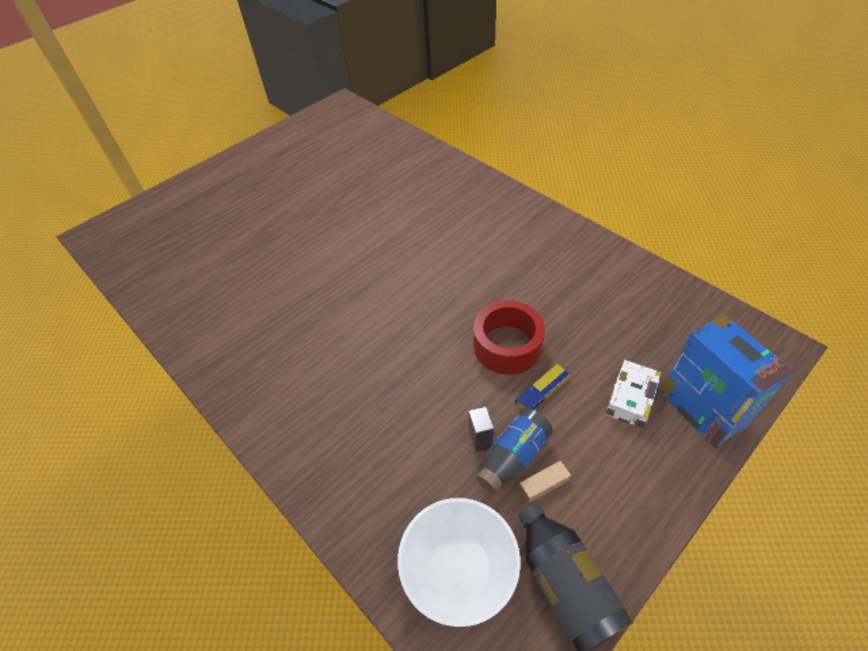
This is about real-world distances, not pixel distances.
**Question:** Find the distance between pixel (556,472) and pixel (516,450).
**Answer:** around 62mm

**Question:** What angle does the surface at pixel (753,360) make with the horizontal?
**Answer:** around 0 deg

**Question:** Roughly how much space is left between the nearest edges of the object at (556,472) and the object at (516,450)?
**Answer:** around 6mm

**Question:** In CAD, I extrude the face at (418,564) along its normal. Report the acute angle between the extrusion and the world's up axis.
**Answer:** around 52 deg

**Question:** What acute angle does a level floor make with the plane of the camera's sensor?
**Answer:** around 38 deg

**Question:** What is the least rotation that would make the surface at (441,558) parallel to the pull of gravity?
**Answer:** around 90 deg

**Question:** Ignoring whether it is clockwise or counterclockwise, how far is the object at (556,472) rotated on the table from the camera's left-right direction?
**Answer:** around 27 deg

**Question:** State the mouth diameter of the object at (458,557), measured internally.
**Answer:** around 127mm

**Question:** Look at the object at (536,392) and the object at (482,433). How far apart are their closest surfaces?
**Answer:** around 56mm

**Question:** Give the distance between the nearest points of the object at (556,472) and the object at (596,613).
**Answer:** around 18mm

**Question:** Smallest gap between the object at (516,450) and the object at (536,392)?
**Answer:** around 13mm

